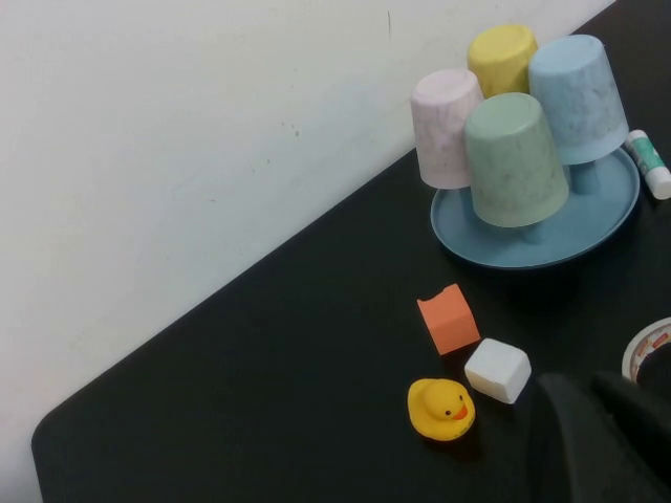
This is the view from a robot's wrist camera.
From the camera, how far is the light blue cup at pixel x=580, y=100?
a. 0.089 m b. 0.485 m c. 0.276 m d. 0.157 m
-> b
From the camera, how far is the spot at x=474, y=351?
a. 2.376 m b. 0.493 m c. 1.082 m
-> b
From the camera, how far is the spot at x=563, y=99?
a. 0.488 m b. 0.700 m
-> a
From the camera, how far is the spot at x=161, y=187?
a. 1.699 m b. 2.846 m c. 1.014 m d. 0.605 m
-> d
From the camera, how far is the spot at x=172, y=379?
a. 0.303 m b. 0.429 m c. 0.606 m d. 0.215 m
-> c
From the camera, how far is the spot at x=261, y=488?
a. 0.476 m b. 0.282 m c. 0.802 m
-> a
